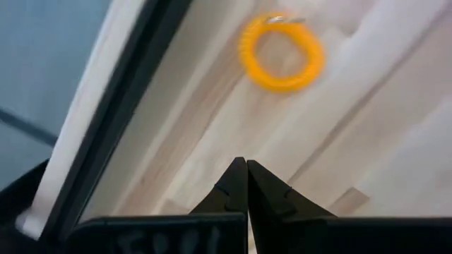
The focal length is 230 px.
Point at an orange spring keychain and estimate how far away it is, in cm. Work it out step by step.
Location: (273, 22)
Opposite edges: (249, 23), (309, 83)
Span in the image = √((309 - 249)² + (83 - 23)²) = 85 px
Physical span ≈ 7.1 cm
Distance from the camera = focal length × physical span / span in the image = 230 × 7.1 / 85 = 19.2 cm
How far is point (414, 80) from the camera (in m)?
0.19
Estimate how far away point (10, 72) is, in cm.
107.5
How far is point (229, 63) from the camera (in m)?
0.20
